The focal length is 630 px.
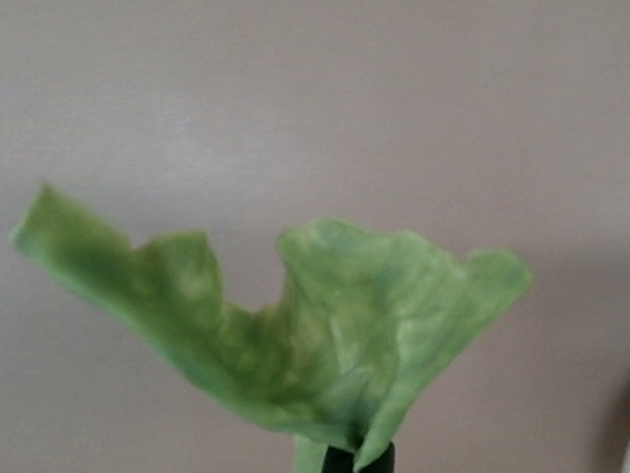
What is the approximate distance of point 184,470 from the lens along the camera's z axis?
40.7cm

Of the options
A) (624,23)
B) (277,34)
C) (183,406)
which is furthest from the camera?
(183,406)

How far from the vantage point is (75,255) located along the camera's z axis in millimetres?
154

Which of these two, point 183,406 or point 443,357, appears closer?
point 443,357

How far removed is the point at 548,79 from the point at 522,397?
0.184 m

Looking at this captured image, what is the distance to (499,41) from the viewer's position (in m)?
0.347

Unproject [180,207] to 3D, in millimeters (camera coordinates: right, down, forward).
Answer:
(-81, -17, 398)

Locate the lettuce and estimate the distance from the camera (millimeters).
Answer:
(291, 323), 162 millimeters

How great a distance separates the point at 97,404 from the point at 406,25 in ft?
1.000

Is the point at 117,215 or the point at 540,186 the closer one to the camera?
the point at 540,186

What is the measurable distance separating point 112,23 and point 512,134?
0.251 metres

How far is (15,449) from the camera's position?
436 millimetres

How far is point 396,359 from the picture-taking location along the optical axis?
0.498ft

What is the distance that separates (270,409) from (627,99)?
281 millimetres

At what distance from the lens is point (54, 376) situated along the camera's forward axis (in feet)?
1.397

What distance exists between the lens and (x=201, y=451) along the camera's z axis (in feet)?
1.323

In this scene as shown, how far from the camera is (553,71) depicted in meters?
0.340

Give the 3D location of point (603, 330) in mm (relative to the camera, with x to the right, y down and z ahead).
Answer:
(165, 54, 339)
